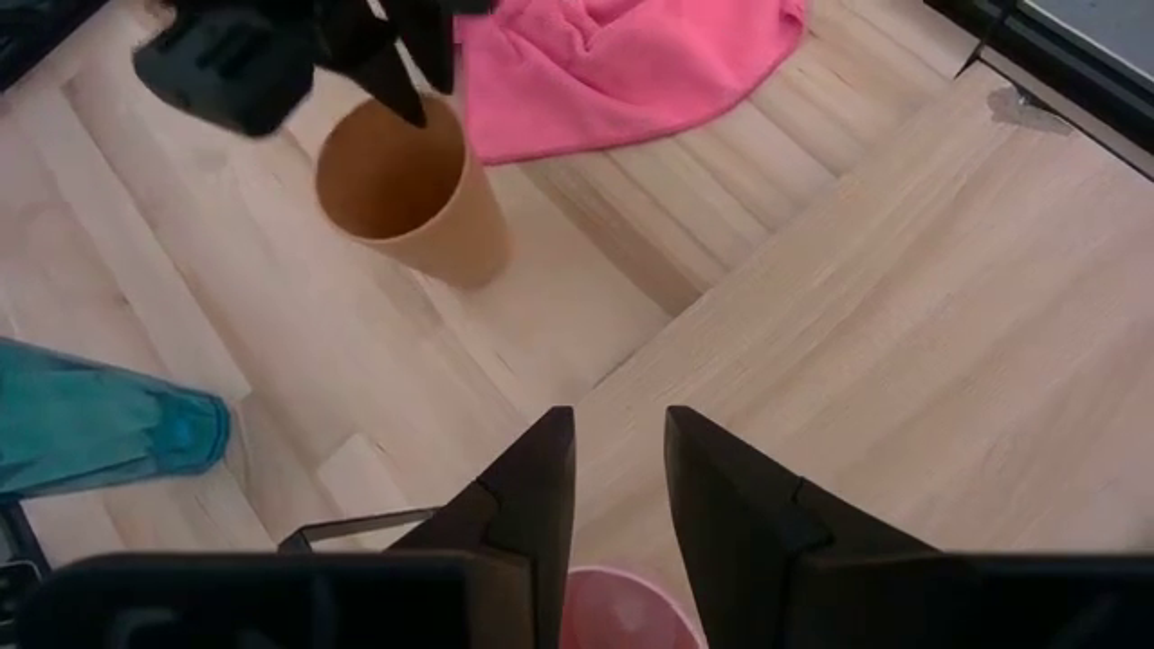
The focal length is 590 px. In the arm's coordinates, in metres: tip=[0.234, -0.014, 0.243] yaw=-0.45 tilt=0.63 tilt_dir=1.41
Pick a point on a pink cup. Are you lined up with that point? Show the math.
Pink cup: pixel (622, 615)
Going straight down, the gripper lands at: (676, 461)
Gap right in the image ~ -0.029 m
Gap up in the image ~ -0.078 m
Image right, in the arm's axes = (cos(yaw), sin(yaw)) = (cos(-0.45), sin(-0.45)) = (0.900, -0.435)
Image up, in the arm's axes = (-sin(yaw), cos(yaw)) = (0.435, 0.900)
Move = gap right * image right + gap up * image up = -0.029 * (0.900, -0.435) + (-0.078) * (0.435, 0.900) = (-0.060, -0.058) m
Goal = tip + move = (0.234, -0.014) + (-0.060, -0.058) = (0.174, -0.072) m
Distance to move = sqrt((-0.060)**2 + (-0.058)**2) = 0.083 m
Lined up (within 0.02 m)? 0.083 >= 0.02, so no
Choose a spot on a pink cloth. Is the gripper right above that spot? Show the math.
Pink cloth: pixel (595, 73)
Going straight down, the gripper lands at: (676, 461)
Gap right in the image ~ -0.044 m
Gap up in the image ~ 0.261 m
Image right, in the arm's axes = (cos(yaw), sin(yaw)) = (cos(-0.45), sin(-0.45)) = (0.900, -0.435)
Image up, in the arm's axes = (-sin(yaw), cos(yaw)) = (0.435, 0.900)
Move = gap right * image right + gap up * image up = -0.044 * (0.900, -0.435) + 0.261 * (0.435, 0.900) = (0.074, 0.254) m
Goal = tip + move = (0.234, -0.014) + (0.074, 0.254) = (0.308, 0.240) m
Distance to move = sqrt(0.074**2 + 0.254**2) = 0.265 m
Lined up (within 0.02 m)? 0.265 >= 0.02, so no
